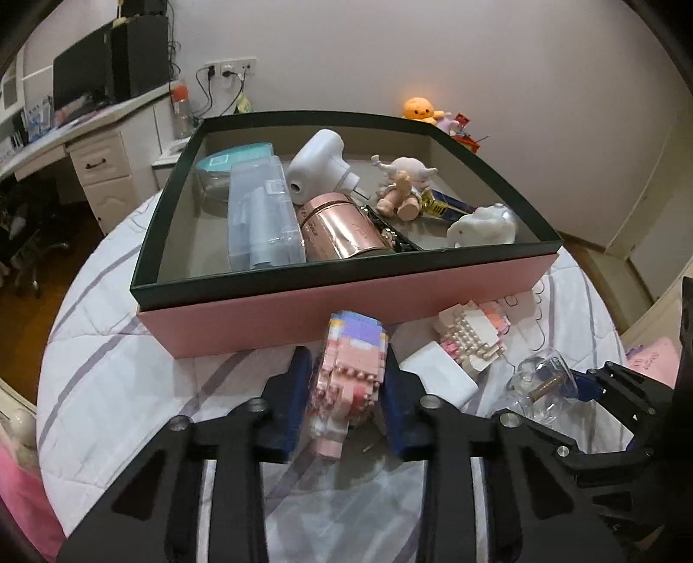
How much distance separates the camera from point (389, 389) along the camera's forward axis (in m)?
0.088

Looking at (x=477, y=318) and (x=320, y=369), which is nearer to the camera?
(x=320, y=369)

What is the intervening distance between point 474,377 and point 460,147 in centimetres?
24.5

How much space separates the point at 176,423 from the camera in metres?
0.063

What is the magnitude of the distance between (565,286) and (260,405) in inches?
11.67

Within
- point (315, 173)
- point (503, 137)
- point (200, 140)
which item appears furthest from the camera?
point (503, 137)

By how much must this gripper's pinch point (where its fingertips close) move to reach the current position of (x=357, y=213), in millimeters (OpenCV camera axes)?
(10, -76, 20)

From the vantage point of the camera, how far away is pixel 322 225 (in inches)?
5.73

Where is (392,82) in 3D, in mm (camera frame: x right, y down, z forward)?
(244, -938, 955)

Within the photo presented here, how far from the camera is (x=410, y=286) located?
0.128m

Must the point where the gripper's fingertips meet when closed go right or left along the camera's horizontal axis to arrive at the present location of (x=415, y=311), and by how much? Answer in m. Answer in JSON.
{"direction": "right", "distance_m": 0.044}

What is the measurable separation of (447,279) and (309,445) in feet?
0.357

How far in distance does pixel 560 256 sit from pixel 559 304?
3.75 inches

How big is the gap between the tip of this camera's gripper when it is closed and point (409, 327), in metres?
0.052

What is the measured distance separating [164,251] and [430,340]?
16.3 centimetres

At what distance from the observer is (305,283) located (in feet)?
0.354

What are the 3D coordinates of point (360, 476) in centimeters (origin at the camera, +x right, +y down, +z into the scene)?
(0.9, 8.9, 10.1)

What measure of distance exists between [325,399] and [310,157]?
6.43 inches

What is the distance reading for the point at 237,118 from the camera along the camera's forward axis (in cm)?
22.8

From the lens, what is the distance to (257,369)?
13.0 cm

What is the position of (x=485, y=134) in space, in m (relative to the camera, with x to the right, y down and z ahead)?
(0.805, -0.832, 1.143)

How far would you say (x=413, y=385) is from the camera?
0.090 m

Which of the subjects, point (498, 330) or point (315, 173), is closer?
point (498, 330)

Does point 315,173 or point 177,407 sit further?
point 315,173

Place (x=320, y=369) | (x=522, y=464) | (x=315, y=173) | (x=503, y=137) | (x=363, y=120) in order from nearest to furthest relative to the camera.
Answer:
(x=522, y=464), (x=320, y=369), (x=315, y=173), (x=363, y=120), (x=503, y=137)

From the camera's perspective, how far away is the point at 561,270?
22.2 centimetres

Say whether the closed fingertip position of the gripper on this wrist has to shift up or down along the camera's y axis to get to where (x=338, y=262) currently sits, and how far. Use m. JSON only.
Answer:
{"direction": "up", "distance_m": 0.044}
